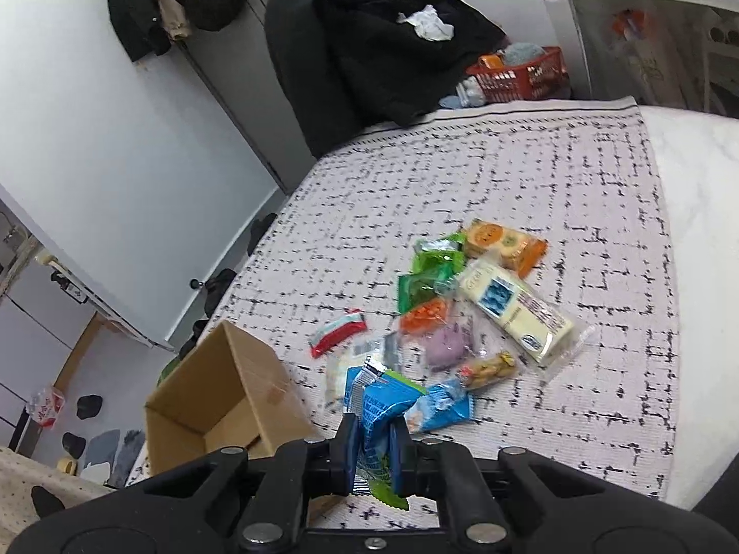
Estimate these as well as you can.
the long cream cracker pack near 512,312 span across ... 44 mm
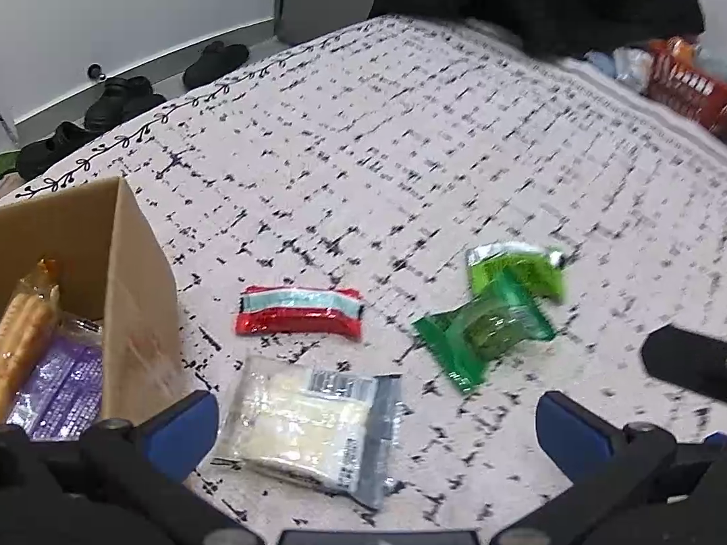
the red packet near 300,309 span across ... 27 mm
